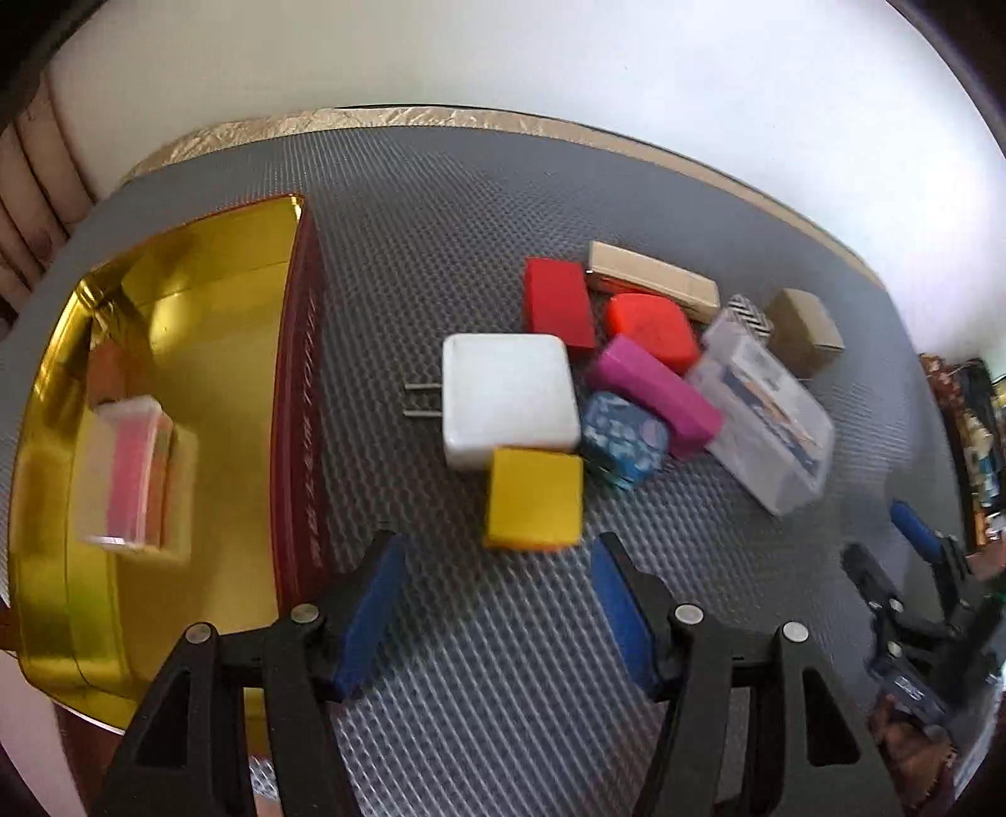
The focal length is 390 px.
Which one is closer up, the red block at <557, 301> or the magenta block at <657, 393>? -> That's the magenta block.
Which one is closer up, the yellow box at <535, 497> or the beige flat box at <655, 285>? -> That's the yellow box.
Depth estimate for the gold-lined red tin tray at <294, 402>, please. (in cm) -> Maybe 13.2cm.
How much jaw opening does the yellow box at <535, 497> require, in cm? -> roughly 3.3cm
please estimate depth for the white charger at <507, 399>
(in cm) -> It's roughly 14.4cm from the lens.
